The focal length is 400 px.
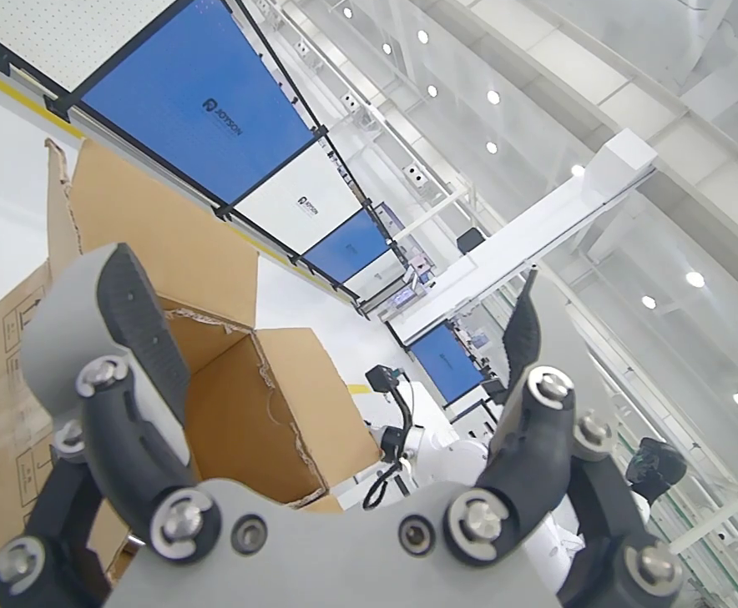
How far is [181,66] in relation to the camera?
204.2cm

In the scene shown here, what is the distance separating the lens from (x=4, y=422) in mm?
310

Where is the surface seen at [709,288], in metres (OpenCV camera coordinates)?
(5.514, -0.230, 6.652)

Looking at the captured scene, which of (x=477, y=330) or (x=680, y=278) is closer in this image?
(x=680, y=278)

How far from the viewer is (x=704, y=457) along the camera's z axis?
27.990 feet

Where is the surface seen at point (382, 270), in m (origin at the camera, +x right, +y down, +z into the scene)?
(0.218, -0.512, 6.128)

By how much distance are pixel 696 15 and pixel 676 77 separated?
87.9 cm

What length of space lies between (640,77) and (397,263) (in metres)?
4.405

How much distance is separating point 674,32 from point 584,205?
255.3 cm

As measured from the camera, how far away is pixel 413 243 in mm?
7969

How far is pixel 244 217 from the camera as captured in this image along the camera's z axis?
3464 mm

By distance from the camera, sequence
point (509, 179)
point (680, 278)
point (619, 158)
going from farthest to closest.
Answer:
point (509, 179) > point (680, 278) > point (619, 158)

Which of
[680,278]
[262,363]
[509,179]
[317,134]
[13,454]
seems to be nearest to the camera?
[13,454]

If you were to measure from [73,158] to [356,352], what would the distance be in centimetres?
338.8

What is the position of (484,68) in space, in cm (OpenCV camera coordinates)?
(212.6, -427.2, 693.0)

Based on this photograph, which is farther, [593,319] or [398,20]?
[593,319]

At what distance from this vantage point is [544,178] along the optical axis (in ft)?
25.573

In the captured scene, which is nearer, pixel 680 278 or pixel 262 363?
pixel 262 363

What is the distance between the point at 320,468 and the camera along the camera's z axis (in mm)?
492

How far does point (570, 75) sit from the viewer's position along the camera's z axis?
19.143 ft

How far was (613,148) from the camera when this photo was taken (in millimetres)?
5524

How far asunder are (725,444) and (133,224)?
11.016 meters

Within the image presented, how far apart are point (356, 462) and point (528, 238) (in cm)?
684.0
